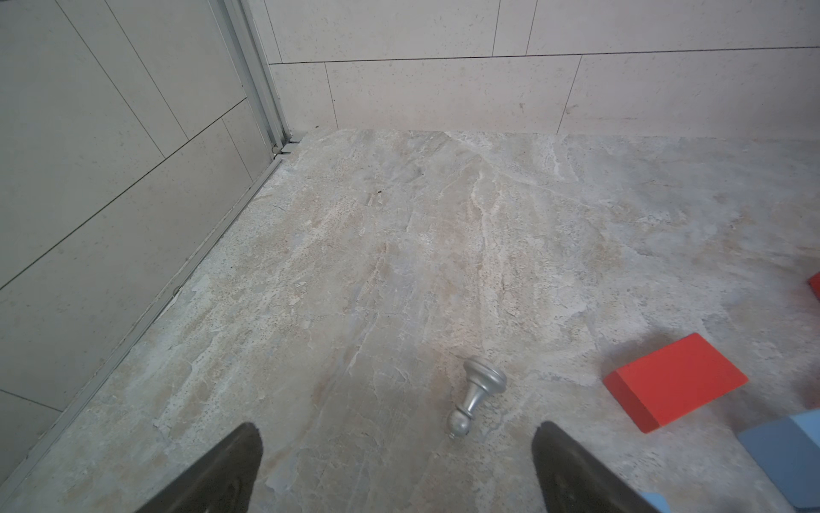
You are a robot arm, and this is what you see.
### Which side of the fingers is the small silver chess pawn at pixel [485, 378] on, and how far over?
4.4 cm to the right.

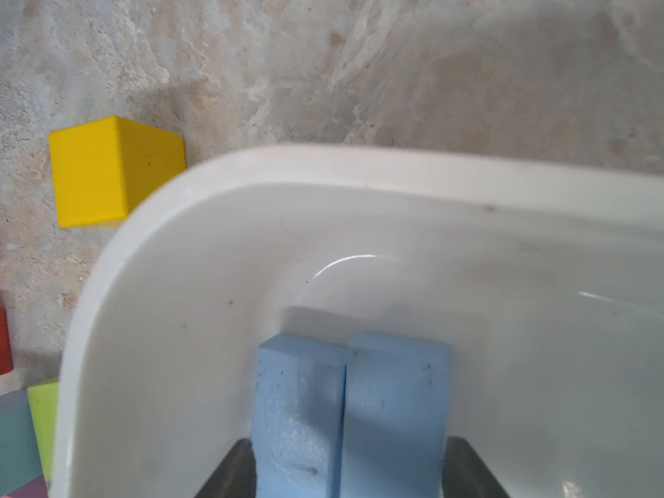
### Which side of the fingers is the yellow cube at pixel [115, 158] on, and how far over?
7.4 cm to the left.

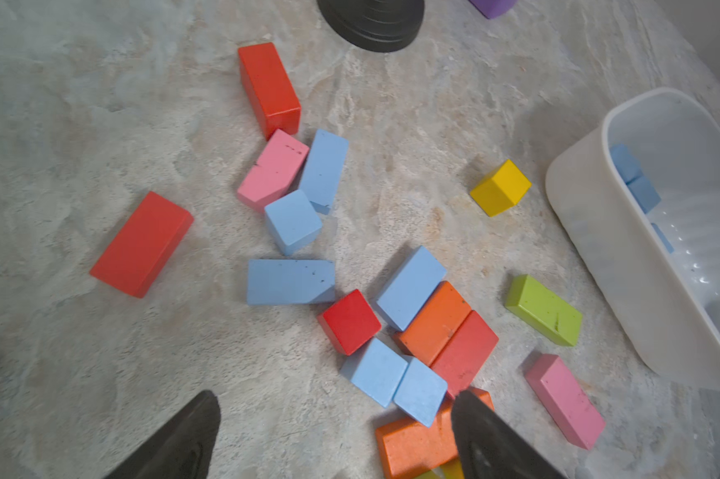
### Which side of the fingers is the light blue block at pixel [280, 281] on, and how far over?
3.8 cm to the left.

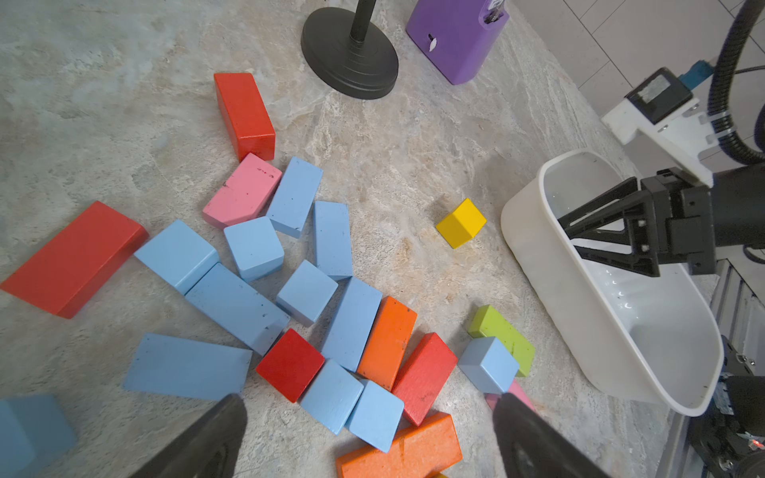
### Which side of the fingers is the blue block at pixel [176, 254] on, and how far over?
11.1 cm to the left.

